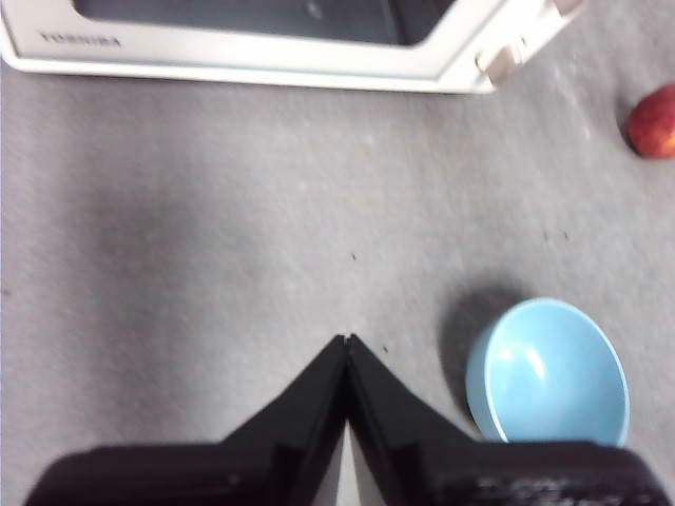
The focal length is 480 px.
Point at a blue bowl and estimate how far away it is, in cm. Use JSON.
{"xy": [548, 374], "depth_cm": 38.2}
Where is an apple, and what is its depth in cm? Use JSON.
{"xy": [656, 121], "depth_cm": 49.2}
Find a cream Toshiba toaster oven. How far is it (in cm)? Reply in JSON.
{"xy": [264, 47], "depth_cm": 31.8}
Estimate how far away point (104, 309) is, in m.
0.291
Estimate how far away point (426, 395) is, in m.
0.349
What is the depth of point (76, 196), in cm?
30.5
